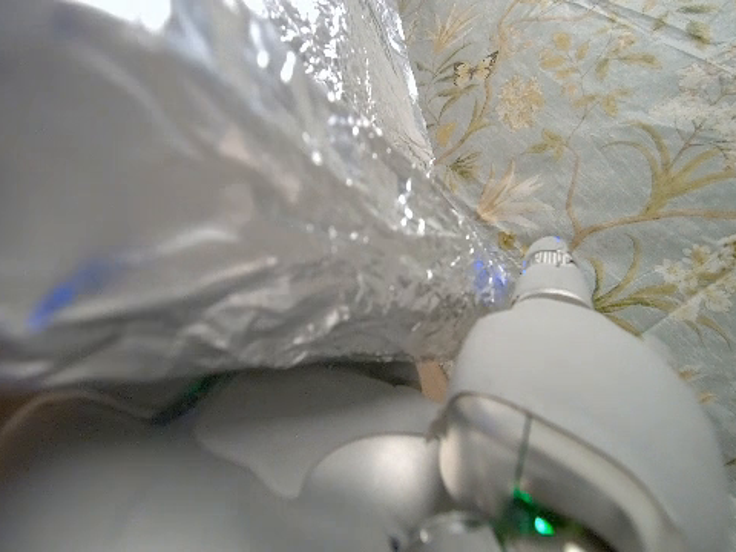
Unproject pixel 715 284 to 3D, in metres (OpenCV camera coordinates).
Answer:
(0.388, 0.009, 0.366)

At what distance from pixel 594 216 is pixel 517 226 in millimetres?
97

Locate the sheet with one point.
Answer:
(190, 215)

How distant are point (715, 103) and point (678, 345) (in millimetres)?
277

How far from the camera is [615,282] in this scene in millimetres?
417

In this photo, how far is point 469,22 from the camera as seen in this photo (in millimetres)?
643

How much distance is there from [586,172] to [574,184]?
0.80 inches

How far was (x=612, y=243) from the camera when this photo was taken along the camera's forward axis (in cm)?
42.9

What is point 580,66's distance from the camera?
505mm

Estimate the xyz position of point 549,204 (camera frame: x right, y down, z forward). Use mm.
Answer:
(262, -94, 484)

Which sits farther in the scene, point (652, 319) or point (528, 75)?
point (528, 75)

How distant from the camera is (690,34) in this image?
0.442 metres

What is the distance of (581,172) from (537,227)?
8.8 cm

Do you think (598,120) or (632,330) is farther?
(598,120)

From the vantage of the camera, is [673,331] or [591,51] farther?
[591,51]

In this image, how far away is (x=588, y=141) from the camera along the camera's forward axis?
0.472 meters

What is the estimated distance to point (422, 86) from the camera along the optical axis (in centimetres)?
68.2

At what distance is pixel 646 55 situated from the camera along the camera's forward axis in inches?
18.17
